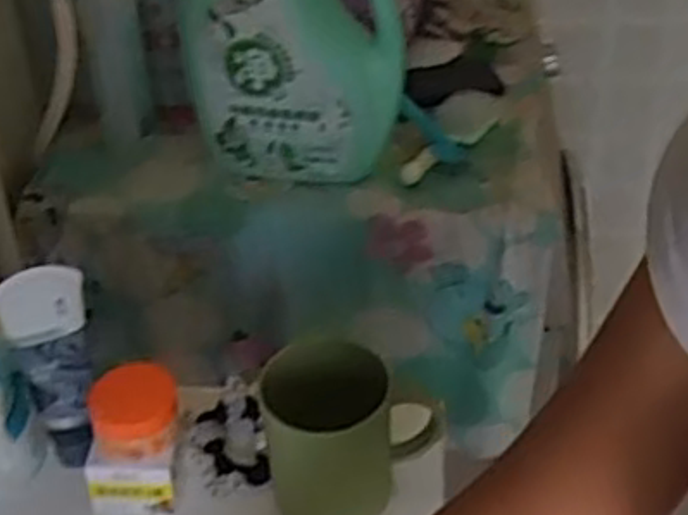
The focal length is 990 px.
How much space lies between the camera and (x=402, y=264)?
1020mm

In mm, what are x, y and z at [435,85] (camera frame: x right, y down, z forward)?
(109, -206, 1170)

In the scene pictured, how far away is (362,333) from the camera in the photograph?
1076 millimetres

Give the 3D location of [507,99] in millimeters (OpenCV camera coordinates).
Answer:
(188, -183, 1133)

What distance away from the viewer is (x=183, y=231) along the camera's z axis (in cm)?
103.5

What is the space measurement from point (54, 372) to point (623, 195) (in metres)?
1.137

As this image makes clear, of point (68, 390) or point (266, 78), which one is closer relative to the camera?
point (68, 390)

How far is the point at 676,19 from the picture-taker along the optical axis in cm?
145.3

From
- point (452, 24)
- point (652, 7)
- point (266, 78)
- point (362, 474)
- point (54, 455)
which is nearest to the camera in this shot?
point (362, 474)

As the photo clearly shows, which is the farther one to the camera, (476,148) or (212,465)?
(476,148)

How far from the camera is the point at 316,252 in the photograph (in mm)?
1017

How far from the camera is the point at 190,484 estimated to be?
0.707m

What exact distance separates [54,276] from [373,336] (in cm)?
49.3

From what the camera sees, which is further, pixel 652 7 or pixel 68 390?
pixel 652 7

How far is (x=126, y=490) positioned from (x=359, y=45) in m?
0.483

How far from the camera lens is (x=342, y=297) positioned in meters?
1.056

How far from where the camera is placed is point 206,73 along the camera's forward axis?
38.62 inches

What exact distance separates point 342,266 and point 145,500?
0.395m

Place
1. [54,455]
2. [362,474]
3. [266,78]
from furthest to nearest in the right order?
[266,78], [54,455], [362,474]

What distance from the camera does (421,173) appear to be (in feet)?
3.340

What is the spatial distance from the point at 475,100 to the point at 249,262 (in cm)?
32.0

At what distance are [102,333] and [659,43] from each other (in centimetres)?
92.1

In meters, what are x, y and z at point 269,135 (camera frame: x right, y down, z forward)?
(-0.077, -0.126, 1.010)
